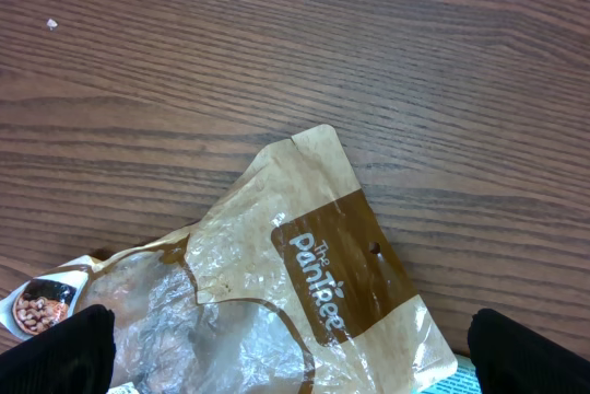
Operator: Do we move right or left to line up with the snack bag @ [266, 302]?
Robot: left
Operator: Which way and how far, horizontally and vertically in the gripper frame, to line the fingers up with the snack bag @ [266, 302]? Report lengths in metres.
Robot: left by 0.019 / down by 0.063
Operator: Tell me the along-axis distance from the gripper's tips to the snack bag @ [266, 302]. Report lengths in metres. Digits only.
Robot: 0.081
